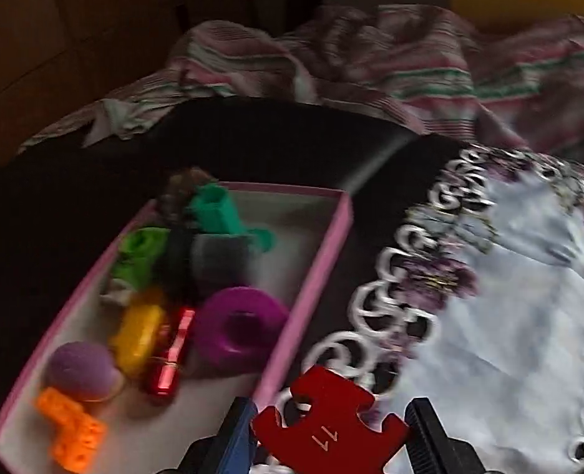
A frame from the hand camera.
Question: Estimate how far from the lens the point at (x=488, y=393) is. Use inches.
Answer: 7.8

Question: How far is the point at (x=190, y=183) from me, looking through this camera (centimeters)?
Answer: 32.7

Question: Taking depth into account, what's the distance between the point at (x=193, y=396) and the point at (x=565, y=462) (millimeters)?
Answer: 239

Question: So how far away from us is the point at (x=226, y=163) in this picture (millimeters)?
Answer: 457

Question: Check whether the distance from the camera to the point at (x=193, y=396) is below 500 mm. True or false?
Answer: True

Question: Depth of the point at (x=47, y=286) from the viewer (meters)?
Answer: 0.360

